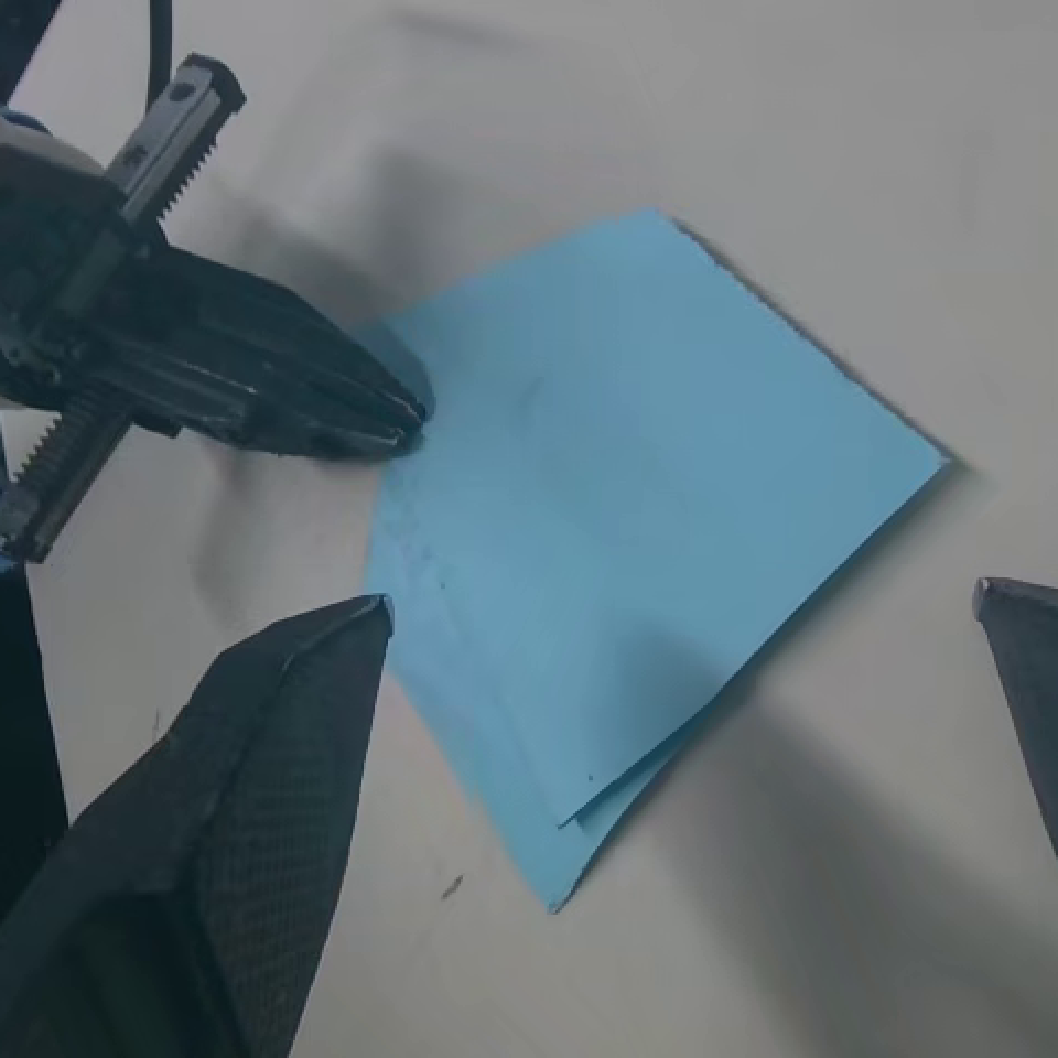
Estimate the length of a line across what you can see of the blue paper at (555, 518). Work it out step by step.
True size ≈ 9.3 cm
Opposite edges: (408, 688), (750, 296)
Size in the image = √((750 - 408)² + (688 - 296)²) = 520 px
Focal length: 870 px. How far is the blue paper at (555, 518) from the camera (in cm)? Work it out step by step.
Distance = focal length × true size / size in the image = 870 × 9.3 / 520 = 15.6 cm
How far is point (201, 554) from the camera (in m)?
0.219
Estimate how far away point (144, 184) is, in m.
0.178
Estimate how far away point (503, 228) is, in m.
0.193
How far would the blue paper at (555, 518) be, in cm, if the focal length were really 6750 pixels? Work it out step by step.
Distance = focal length × true size / size in the image = 6750 × 9.3 / 520 = 120.7 cm
